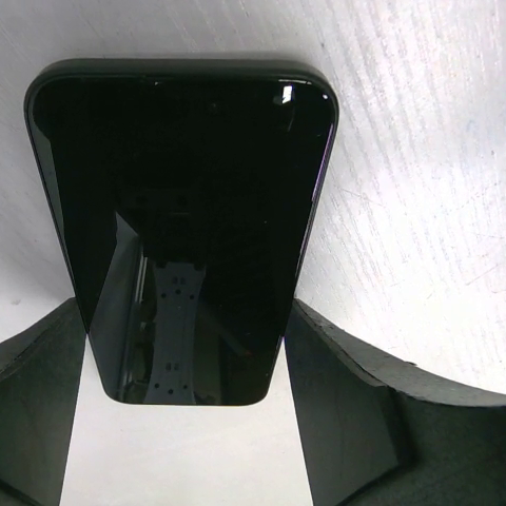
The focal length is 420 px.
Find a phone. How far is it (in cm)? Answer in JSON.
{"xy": [181, 166], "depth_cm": 9.9}
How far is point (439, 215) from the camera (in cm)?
12.0
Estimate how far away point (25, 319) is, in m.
0.157
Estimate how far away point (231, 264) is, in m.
0.121
